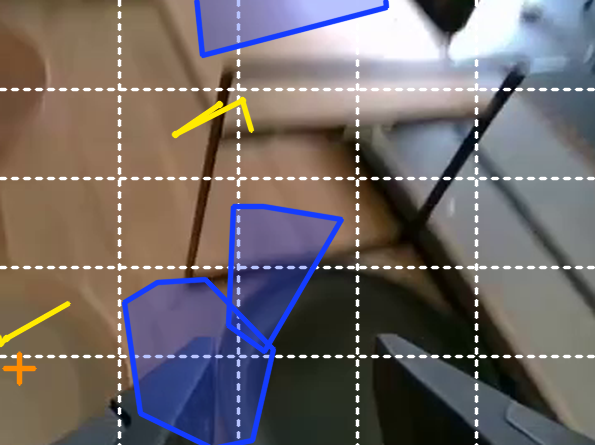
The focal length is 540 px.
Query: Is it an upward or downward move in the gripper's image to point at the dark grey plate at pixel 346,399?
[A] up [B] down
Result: B
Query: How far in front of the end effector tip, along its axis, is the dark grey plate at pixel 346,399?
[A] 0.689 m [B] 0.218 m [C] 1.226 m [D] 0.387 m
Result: B
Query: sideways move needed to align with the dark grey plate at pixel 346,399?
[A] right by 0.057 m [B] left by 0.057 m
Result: A
